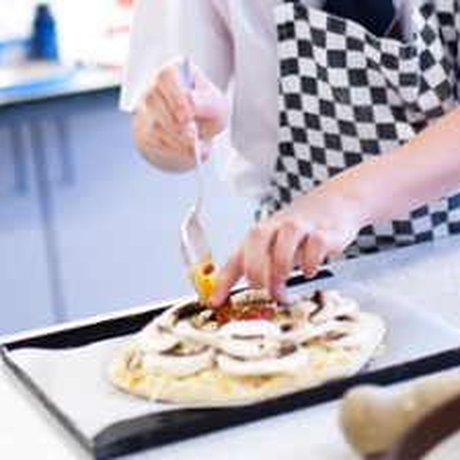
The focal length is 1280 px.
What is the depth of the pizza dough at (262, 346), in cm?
111.3
